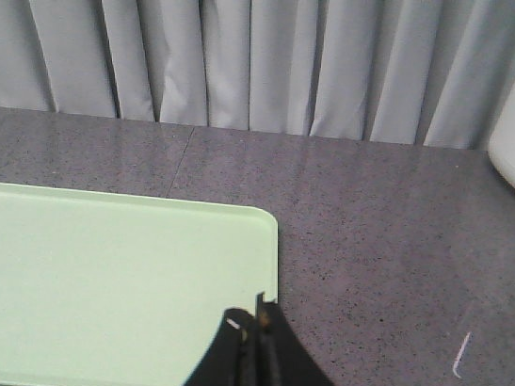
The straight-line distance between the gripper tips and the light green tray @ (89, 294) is 339 millimeters.
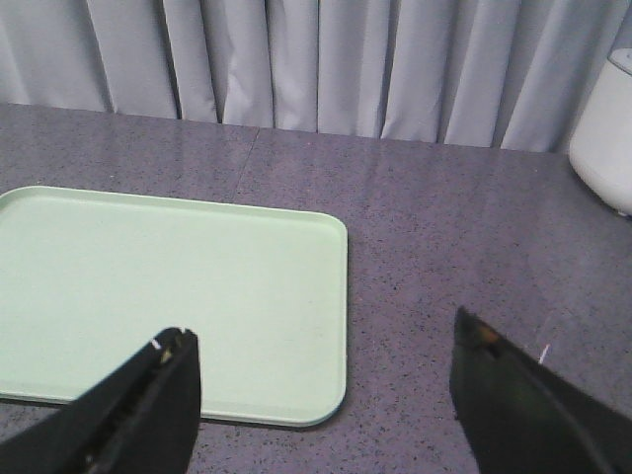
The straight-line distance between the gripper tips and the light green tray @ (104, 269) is 392 millimeters.
